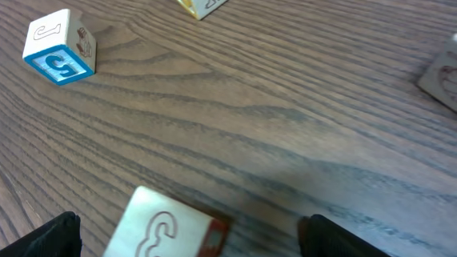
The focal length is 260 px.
Please say whether the numbered cube @ (59, 51) appears left or right of the pale printed cube @ (438, 81) in the photo.

left

moving the gripper 3.8 cm forward: do the fingertips end up short of the numbered cube @ (59, 51)?

yes

Down or up in the image: which way moves the gripper away from the pale printed cube @ (438, 81)?

down

With the numbered cube @ (59, 51) as the destination, does the pale printed cube @ (438, 81) travel closer to the camera or farther from the camera?

farther

In which vertical direction within the image would the gripper move away from the numbered cube @ (59, 51)?

down

